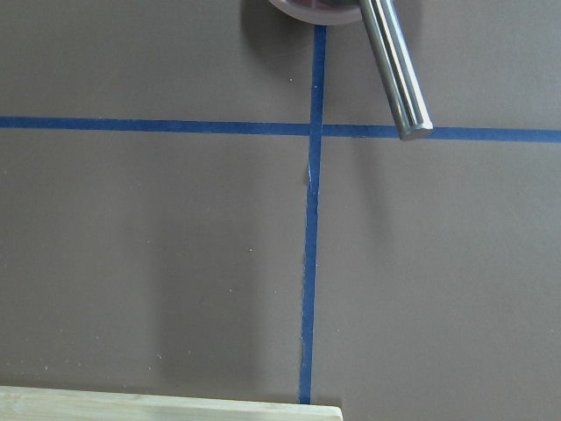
<question>dist the surface at (423, 390) to the surface at (265, 253)? Reply in plain English.</question>
<answer>The Euclidean distance from the surface at (423, 390) to the surface at (265, 253) measures 17.8 cm.</answer>
<question>What depth does the camera see the surface at (423, 390) at? Reply in plain English.</question>
<answer>The picture puts the surface at (423, 390) at a depth of 34.4 cm.</answer>
<question>I want to know how far the surface at (242, 325) is from the camera. Reply in plain English.</question>
<answer>The camera is separated from the surface at (242, 325) by 35.2 cm.</answer>
<question>How far is it from the surface at (17, 23) over to the surface at (543, 336)? Reply in plain English.</question>
<answer>The surface at (17, 23) and the surface at (543, 336) are 52.7 cm apart.</answer>
<question>the surface at (265, 253) further than 20 cm from cam
Yes or no?</question>
<answer>Yes.</answer>
<question>Camera distance of the surface at (17, 23)? Reply in plain English.</question>
<answer>The picture puts the surface at (17, 23) at a depth of 35.6 cm.</answer>
<question>The surface at (425, 21) is how far from the camera? Reply in plain English.</question>
<answer>The surface at (425, 21) has a depth from the camera of 33.5 cm.</answer>
